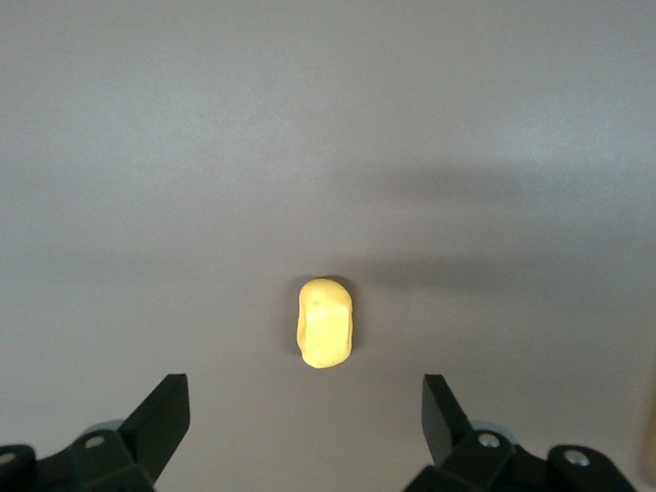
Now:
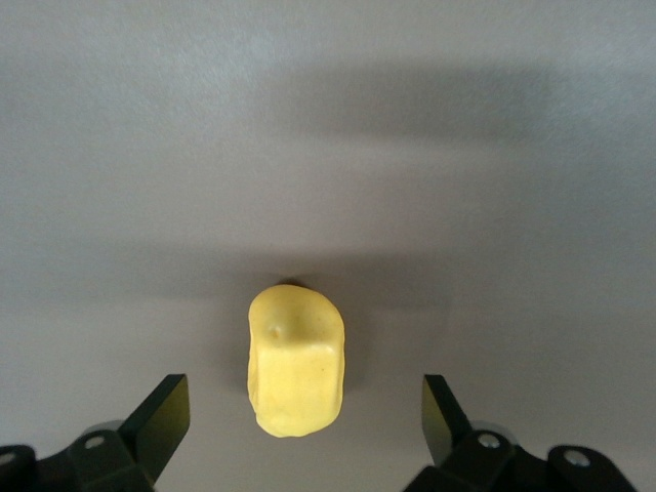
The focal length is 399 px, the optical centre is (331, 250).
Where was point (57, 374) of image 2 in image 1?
[183, 344]
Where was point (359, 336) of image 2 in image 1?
[358, 315]
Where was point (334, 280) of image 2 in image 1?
[344, 282]
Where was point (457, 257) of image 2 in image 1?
[408, 268]
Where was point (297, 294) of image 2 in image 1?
[326, 286]
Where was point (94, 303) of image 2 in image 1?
[213, 298]
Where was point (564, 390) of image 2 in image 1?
[477, 348]
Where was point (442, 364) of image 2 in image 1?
[406, 332]
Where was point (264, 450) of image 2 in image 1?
[302, 395]
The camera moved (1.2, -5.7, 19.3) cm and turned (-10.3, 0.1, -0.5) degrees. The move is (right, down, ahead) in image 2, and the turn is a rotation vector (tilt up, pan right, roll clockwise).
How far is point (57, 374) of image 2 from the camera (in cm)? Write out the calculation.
Match in image 1: (183, 344)
Lens distortion: small
With the camera's turn undone = (183, 344) rotated by (10.3, -0.1, 0.5) degrees = (185, 269)
Disparity in x = 185 − 57 = 128 px
Pixels from centre = 185 − 331 = -146 px
Depth = (focal length × move right − pixels from centre × move ahead) ÷ disparity = (399 × 1.2 − (-146) × 19.3) ÷ 128 = (478.8 − (-2817.8)) ÷ 128 = 3296.6 ÷ 128 = 25.8 cm
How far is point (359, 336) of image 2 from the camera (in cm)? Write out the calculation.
Match in image 1: (358, 315)
Lens distortion: small
With the camera's turn undone = (358, 315) rotated by (10.3, -0.1, 0.5) degrees = (357, 243)
Disparity in y = 243 − 336 = -93 px
Pixels from centre = 243 − 250 = -7 px
Depth = (focal length × move down − pixels from centre × move ahead) ÷ disparity = (399 × (-5.7) − (-7) × 19.3) ÷ (-93) = (-2274.3 − (-135.1)) ÷ (-93) = -2139.2 ÷ (-93) = 23.0 cm
